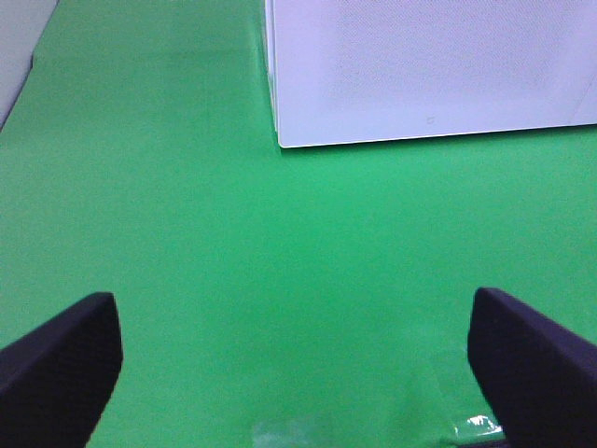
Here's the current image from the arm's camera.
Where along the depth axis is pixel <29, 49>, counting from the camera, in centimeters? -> Pixel <29, 49> sits about 70.5 centimeters away.
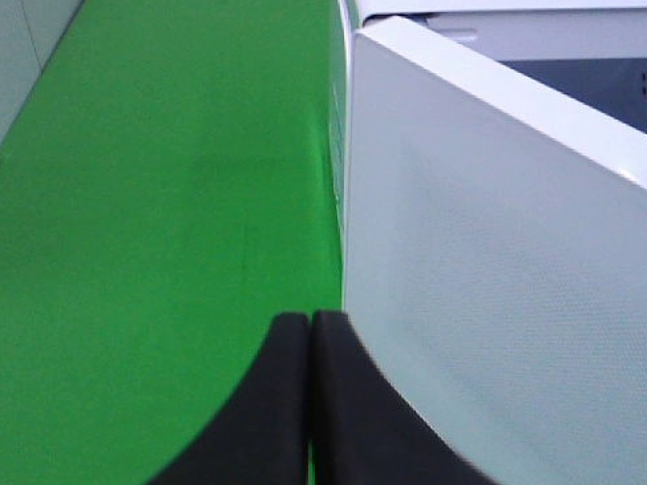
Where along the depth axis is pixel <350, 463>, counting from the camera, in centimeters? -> Pixel <350, 463> sits about 7.4 centimeters away.
